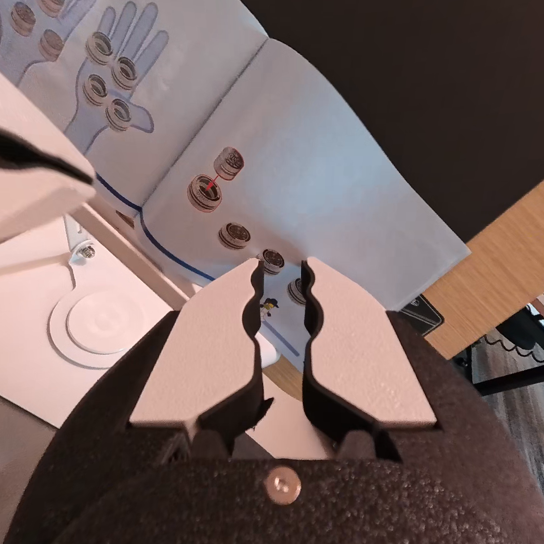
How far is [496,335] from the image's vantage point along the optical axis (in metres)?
2.690

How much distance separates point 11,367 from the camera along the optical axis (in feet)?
0.747

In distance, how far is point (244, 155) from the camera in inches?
5.24

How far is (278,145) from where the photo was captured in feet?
0.425

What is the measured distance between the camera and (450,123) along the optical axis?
11.8cm

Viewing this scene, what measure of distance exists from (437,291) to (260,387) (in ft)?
0.336

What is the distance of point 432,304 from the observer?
0.136 metres

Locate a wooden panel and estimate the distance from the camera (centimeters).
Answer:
(537, 234), 12.1 centimeters

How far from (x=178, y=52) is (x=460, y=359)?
252.4cm

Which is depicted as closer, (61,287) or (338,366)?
(338,366)

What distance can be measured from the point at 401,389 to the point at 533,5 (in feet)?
0.481

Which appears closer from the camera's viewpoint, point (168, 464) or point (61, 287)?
point (168, 464)

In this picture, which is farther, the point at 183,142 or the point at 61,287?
the point at 61,287

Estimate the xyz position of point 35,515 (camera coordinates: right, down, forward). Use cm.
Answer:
(-4.0, 4.1, 5.0)

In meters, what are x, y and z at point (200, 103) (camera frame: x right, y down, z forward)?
(-0.030, -0.074, 0.131)

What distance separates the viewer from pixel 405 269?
0.437 feet

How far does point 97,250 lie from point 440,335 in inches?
12.59

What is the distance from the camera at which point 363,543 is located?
4.1 centimetres
